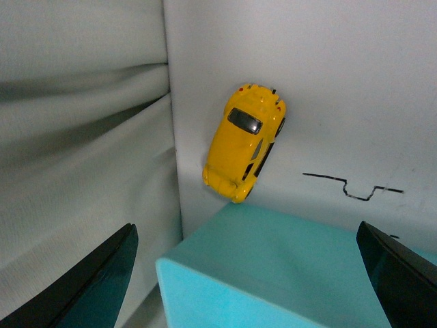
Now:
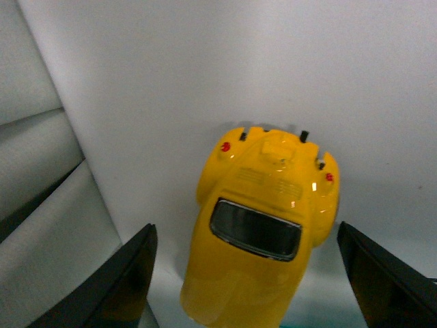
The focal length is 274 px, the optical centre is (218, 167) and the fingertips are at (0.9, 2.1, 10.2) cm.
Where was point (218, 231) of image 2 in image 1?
[230, 119]
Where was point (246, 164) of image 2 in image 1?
[247, 97]
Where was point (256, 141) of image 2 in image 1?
[253, 89]
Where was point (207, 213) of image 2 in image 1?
[228, 113]
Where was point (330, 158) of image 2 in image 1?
[282, 102]
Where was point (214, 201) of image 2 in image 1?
[231, 109]
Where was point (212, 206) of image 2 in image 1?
[230, 110]
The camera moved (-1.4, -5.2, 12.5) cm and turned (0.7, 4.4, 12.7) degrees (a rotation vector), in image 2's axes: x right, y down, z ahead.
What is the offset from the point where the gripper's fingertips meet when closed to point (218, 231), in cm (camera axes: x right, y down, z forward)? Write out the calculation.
Same point in image 1: (230, 119)
Lens distortion: small
With the camera's turn undone = (230, 119) rotated by (-0.7, -4.4, -12.7) degrees = (199, 123)
Parallax in y = 123 - 231 = -108 px
Pixels from centre = 123 - 167 = -44 px
Depth = (focal length × move down - pixels from centre × move ahead) / parallax = (274 × (-5.2) - (-44) × 12.5) / (-108) = (-1424.8 - (-550)) / (-108) = -874.8 / (-108) = 8.1 cm
Right of the camera = (x - centre x) × depth / focal length = (218 - 218) × 8.1 / 274 = 0.0 cm
Down from the camera = (y - centre y) × depth / focal length = (231 - 167) × 8.1 / 274 = 1.9 cm
Offset = (right, down, depth) - fingertips = (0.0, 1.9, 8.1) - (0.9, 2.1, 10.2) = (-0.9, -0.2, -2.1) cm
Between the fingers? maybe
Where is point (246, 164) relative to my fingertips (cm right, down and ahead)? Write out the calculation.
Same point in image 1: (247, 97)
Lens distortion: small
With the camera's turn undone = (247, 97) rotated by (-0.7, -4.4, -12.7) degrees = (210, 98)
Parallax in y = 98 - 164 = -66 px
Pixels from centre = 98 - 167 = -69 px
Depth = (focal length × move down - pixels from centre × move ahead) / parallax = (274 × (-5.2) - (-69) × 12.5) / (-66) = (-1424.8 - (-862.5)) / (-66) = -562.3 / (-66) = 8.5 cm
Right of the camera = (x - centre x) × depth / focal length = (246 - 218) × 8.5 / 274 = 0.9 cm
Down from the camera = (y - centre y) × depth / focal length = (164 - 167) × 8.5 / 274 = -0.1 cm
Offset = (right, down, depth) - fingertips = (0.9, -0.1, 8.5) - (0.9, 2.1, 10.2) = (0.0, -2.2, -1.7) cm
Between the fingers? no
